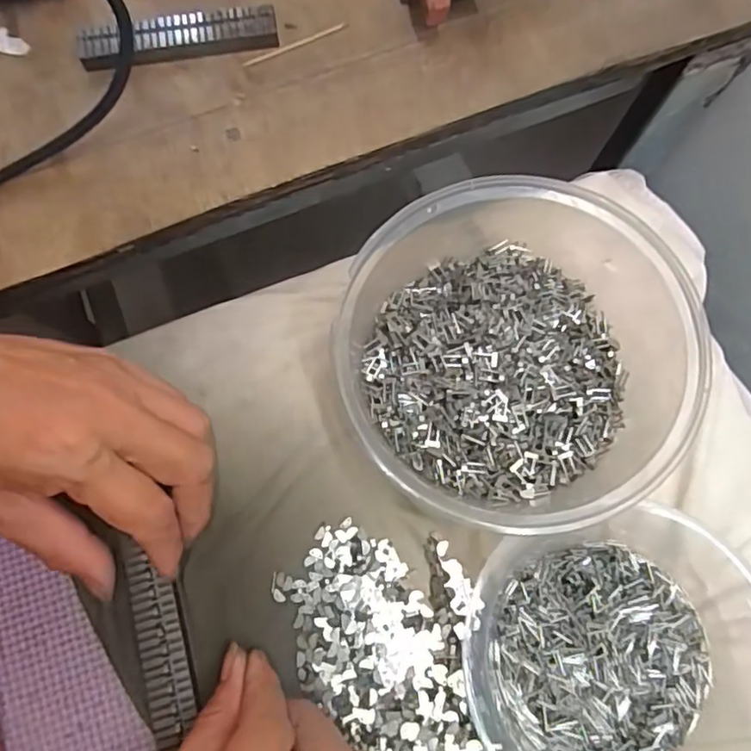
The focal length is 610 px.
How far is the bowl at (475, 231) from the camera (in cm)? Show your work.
Edge pixels: (331, 355), (712, 355)
True size ≈ 15.9 cm
Apparent size = 712 - 331 = 381 px
Distance from the camera = focal length · true size / apparent size = 610 · 15.9 / 381 = 25.5 cm
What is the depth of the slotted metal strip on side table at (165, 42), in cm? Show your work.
Edge pixels: (77, 49), (276, 24)
True size ≈ 10.1 cm
Apparent size = √((276 - 77)² + (49 - 24)²) = 201 px
Distance from the camera = focal length · true size / apparent size = 610 · 10.1 / 201 = 30.7 cm
